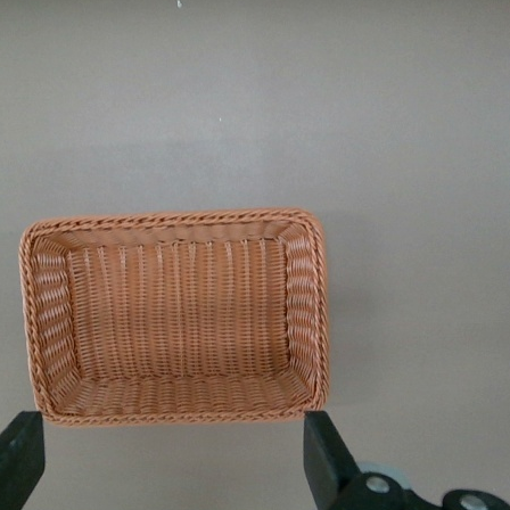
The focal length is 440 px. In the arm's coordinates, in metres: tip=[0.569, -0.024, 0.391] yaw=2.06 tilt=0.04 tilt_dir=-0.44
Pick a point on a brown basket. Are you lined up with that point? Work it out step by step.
Brown basket: at (171, 220)
Going straight down, the gripper lands at: (205, 268)
Offset right in the image: about -0.036 m
Offset up in the image: about 0.063 m
Image right, in the arm's axes = (cos(yaw), sin(yaw)) = (cos(2.06), sin(2.06)) = (-0.470, 0.883)
Image up, in the arm's axes = (-sin(yaw), cos(yaw)) = (-0.883, -0.470)
Move = offset right * image right + offset up * image up = -0.036 * (-0.470, 0.883) + 0.063 * (-0.883, -0.470) = (-0.039, -0.061) m
Target = tip + move = (0.569, -0.024) + (-0.039, -0.061) = (0.530, -0.085) m
Distance to move = sqrt((-0.039)^2 + (-0.061)^2) = 0.072 m
Lined up (within 0.02 m)? 0.072 >= 0.02, so no
